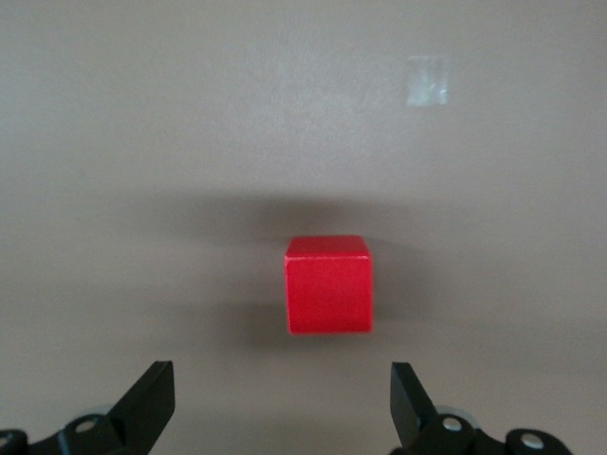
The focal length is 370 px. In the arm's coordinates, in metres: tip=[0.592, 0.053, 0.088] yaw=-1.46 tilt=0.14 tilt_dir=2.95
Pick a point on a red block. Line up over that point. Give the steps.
Red block: at (327, 269)
Spot straight below the gripper: (291, 322)
Gap right in the picture ≈ 0.021 m
Gap up in the picture ≈ 0.031 m
Picture right, in the arm's axes = (cos(yaw), sin(yaw)) = (cos(-1.46), sin(-1.46)) = (0.111, -0.994)
Picture up, in the arm's axes = (-sin(yaw), cos(yaw)) = (0.994, 0.111)
Move = gap right * picture right + gap up * picture up = 0.021 * (0.111, -0.994) + 0.031 * (0.994, 0.111) = (0.033, -0.017) m
Target = tip + move = (0.592, 0.053) + (0.033, -0.017) = (0.625, 0.036) m
Distance to move = sqrt(0.033^2 + (-0.017)^2) = 0.037 m
Already lined up (within 0.02 m)? 0.037 >= 0.02, so no
